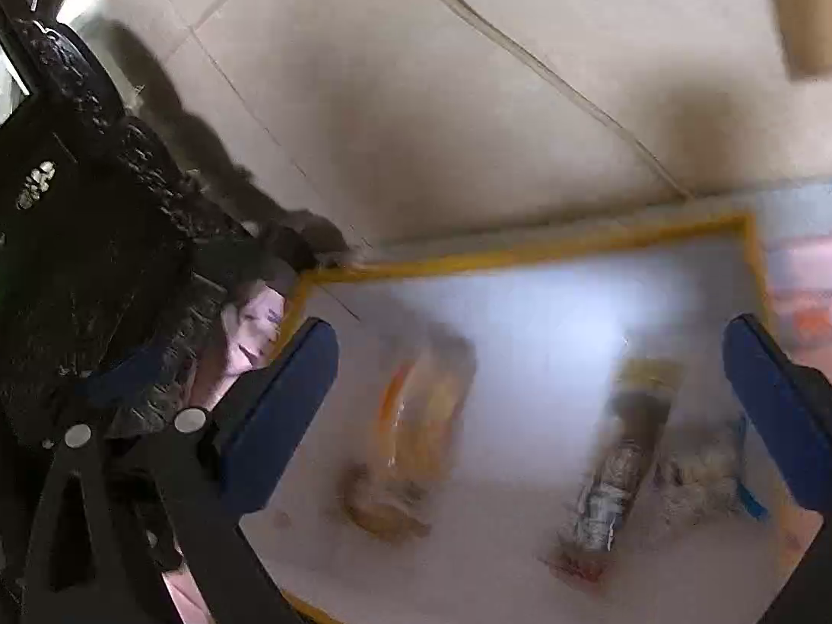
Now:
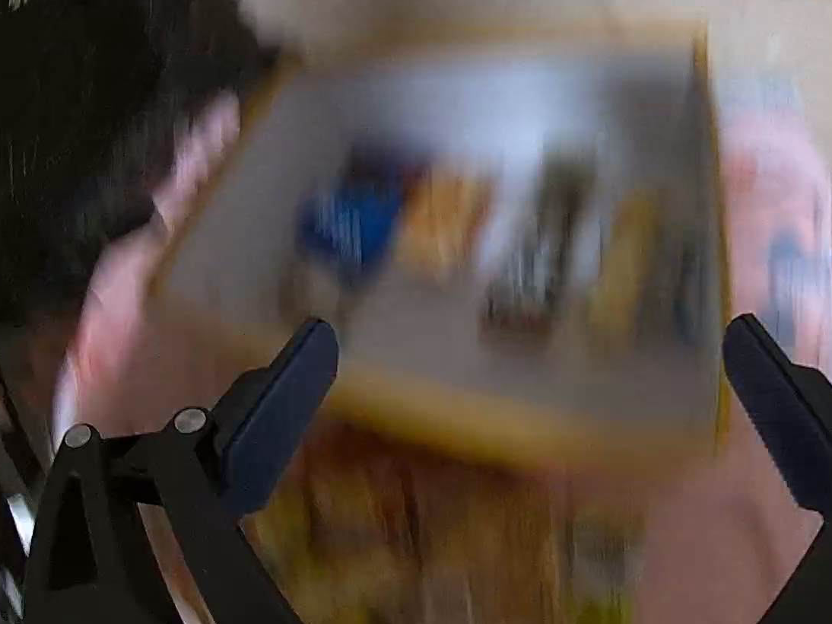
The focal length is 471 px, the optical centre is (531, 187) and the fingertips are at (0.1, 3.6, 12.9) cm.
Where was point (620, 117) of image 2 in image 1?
[686, 295]
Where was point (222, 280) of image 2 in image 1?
[284, 500]
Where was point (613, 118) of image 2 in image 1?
[679, 296]
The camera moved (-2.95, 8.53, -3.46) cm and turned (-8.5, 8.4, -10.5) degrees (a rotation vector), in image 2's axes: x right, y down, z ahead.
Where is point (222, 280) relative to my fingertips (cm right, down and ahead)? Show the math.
In image 1: (284, 500)
Lens distortion: too large to triangulate
Estimated depth ≈ 27.5 cm
Right of the camera ≈ -21.8 cm
Down from the camera ≈ 6.5 cm
From the fingertips = (right, down, depth) − fingertips = (-21.8, 6.5, 27.5) − (0.1, 3.6, 12.9) = (-21.9, 2.9, 14.6) cm
Would closing now pinch that exact spot? no
